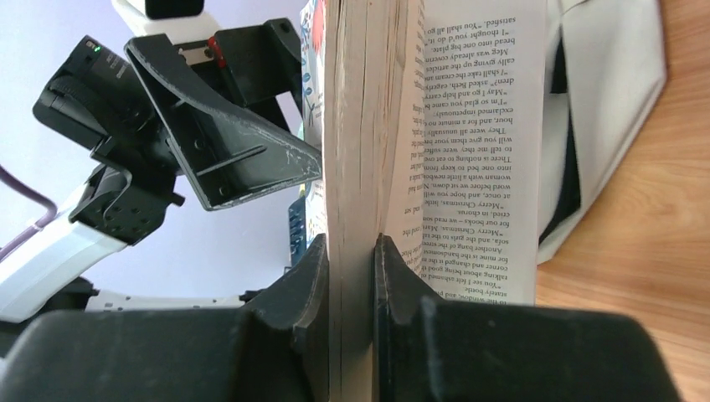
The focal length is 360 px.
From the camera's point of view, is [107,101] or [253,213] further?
[253,213]

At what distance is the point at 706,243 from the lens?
0.625 ft

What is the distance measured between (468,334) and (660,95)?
0.270 m

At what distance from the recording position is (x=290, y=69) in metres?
0.252

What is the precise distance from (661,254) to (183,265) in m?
0.805

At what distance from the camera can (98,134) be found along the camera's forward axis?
26.5 centimetres

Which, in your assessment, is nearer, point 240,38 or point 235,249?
point 240,38

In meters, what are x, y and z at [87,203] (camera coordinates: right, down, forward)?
(-0.223, 0.004, 0.301)

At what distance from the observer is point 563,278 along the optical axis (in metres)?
0.258

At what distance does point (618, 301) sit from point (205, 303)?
76.7 cm

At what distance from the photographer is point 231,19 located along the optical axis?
0.815 metres

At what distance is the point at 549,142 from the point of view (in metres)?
0.258

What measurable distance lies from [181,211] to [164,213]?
0.506m

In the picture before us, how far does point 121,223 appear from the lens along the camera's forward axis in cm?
30.9

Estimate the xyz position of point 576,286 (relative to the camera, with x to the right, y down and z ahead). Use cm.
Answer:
(15.7, 6.1, 24.9)

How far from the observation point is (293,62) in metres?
0.247

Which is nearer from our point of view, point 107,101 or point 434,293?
point 434,293

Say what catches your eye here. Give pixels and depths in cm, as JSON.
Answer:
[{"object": "book", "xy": [359, 125], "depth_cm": 11.2}]
